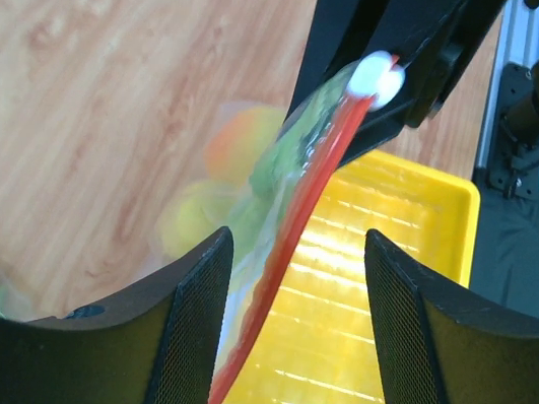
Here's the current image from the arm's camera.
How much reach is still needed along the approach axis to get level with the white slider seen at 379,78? 2.3 centimetres
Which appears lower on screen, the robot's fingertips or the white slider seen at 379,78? the robot's fingertips
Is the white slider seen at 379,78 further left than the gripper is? no
